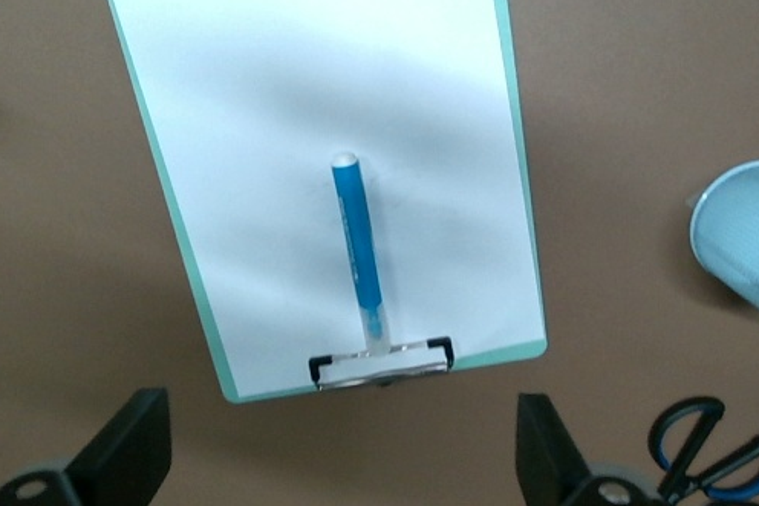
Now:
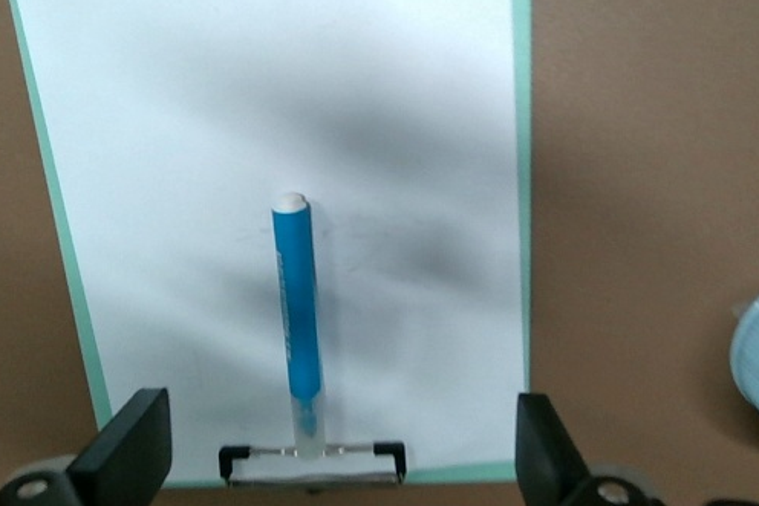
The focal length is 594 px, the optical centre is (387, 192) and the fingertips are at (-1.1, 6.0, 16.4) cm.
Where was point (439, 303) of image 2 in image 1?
[464, 226]
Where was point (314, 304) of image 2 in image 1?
[370, 234]
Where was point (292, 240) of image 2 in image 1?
[349, 186]
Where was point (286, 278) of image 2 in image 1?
[348, 217]
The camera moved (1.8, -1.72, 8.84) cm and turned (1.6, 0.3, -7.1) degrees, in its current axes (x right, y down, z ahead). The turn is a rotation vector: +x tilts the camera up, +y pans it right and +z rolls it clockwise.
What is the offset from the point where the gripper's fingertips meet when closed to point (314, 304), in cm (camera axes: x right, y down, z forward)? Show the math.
Same point in image 1: (370, 234)
Lens distortion: small
Without the rotation = (370, 234) rotated by (-1.6, -0.3, 7.1) degrees = (361, 248)
Parallax in y = 248 - 304 = -56 px
Pixels from centre = 248 - 192 = 56 px
Depth = (focal length · move down - pixels from centre · move ahead) / parallax = (594 · (-1.72) - 56 · 8.84) / (-56) = (-1021.68 - 495.04) / (-56) = -1516.72 / (-56) = 27.1 cm
Right of the camera = (x - centre x) · depth / focal length = (314 - 387) · 27.1 / 594 = -3.3 cm
Down from the camera = (y - centre y) · depth / focal length = (304 - 192) · 27.1 / 594 = 5.1 cm
From the fingertips = (right, down, depth) - fingertips = (-3.3, 5.1, 27.1) - (-1.1, 6.0, 16.4) = (-2.2, -0.9, 10.7) cm
Between the fingers? no
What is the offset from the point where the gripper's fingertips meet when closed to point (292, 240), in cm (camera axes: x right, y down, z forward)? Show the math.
Same point in image 1: (349, 186)
Lens distortion: small
Without the rotation = (349, 186) rotated by (-1.6, -0.3, 7.1) degrees = (346, 198)
Parallax in x = 346 - 292 = 54 px
Pixels from centre = 346 - 387 = -41 px
Depth = (focal length · move right - pixels from centre · move ahead) / parallax = (594 · 1.8 - (-41) · 8.84) / 54 = (1069.2 - (-362.44)) / 54 = 1431.64 / 54 = 26.5 cm
Right of the camera = (x - centre x) · depth / focal length = (292 - 387) · 26.5 / 594 = -4.2 cm
Down from the camera = (y - centre y) · depth / focal length = (240 - 192) · 26.5 / 594 = 2.1 cm
From the fingertips = (right, down, depth) - fingertips = (-4.2, 2.1, 26.5) - (-1.1, 6.0, 16.4) = (-3.1, -3.9, 10.1) cm
Between the fingers? no
